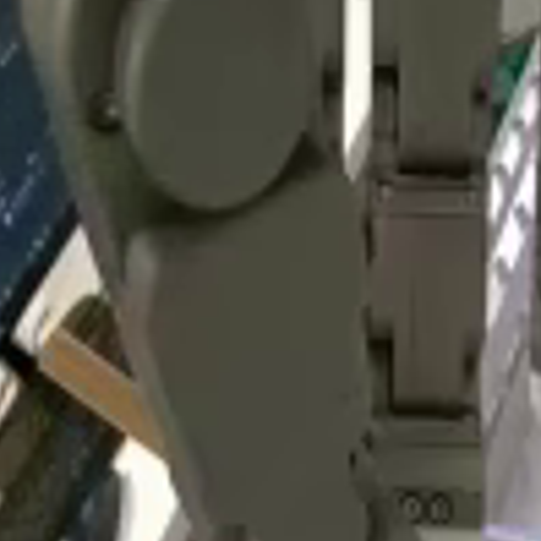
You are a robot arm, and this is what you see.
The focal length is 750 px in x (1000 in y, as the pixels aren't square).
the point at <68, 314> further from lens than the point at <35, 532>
yep
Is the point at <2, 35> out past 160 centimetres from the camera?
nope
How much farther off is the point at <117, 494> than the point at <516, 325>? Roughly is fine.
32 centimetres
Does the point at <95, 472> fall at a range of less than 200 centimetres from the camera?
yep
